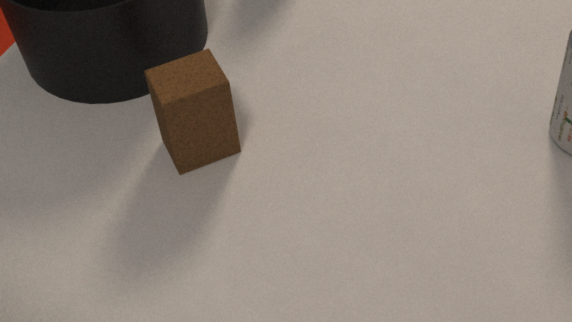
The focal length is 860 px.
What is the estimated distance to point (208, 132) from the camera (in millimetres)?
751

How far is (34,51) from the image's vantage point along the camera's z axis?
32.03 inches

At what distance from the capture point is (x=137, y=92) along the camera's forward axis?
2.754ft

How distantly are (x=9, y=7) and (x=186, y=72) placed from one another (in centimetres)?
18.6

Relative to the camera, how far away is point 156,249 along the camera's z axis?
2.364ft

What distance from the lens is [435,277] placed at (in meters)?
0.682

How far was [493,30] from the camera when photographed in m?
0.872

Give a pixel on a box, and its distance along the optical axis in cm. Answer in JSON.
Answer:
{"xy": [194, 110], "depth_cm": 72.6}

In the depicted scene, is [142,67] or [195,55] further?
[142,67]

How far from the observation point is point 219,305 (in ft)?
2.229

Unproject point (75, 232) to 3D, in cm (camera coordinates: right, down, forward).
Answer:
(-18.2, 6.1, 73.9)

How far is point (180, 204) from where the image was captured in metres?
0.751

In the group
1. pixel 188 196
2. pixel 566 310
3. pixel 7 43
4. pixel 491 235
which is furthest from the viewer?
pixel 7 43

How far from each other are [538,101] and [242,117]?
27.9 cm

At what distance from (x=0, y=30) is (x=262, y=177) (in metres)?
1.610

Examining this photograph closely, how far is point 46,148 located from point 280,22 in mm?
276

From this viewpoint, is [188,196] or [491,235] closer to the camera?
[491,235]

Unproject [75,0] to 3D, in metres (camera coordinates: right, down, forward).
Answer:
(-0.234, -0.178, 0.951)
